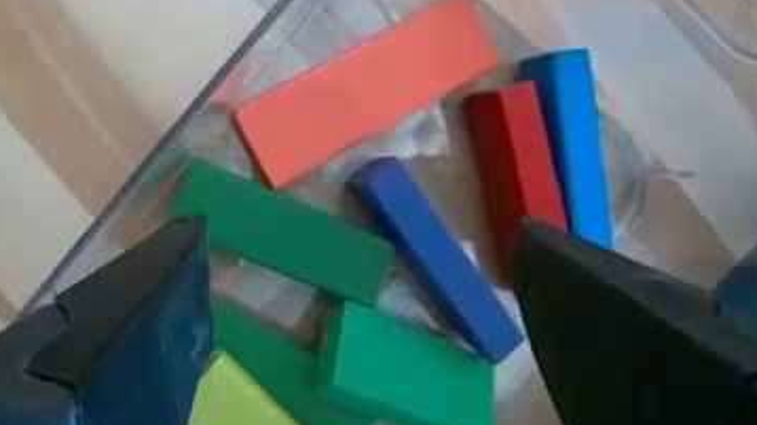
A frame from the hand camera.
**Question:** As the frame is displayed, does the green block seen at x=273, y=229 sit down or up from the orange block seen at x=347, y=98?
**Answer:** down

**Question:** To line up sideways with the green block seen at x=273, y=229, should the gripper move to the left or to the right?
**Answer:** left

